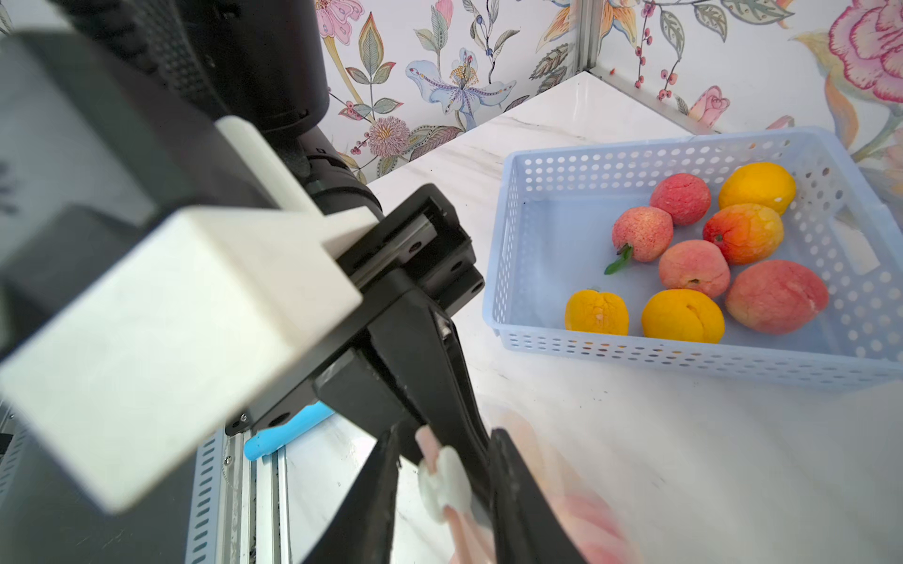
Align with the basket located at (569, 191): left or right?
Right
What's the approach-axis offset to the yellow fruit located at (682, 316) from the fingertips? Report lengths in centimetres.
Approx. 18.7 centimetres
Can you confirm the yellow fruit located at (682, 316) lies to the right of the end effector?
Yes
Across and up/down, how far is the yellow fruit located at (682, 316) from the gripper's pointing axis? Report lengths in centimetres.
Right 22.6 centimetres, down 8.1 centimetres
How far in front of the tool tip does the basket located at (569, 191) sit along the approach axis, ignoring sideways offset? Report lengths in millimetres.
Approx. 396 millimetres
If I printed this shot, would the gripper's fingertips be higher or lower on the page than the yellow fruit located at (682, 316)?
Lower
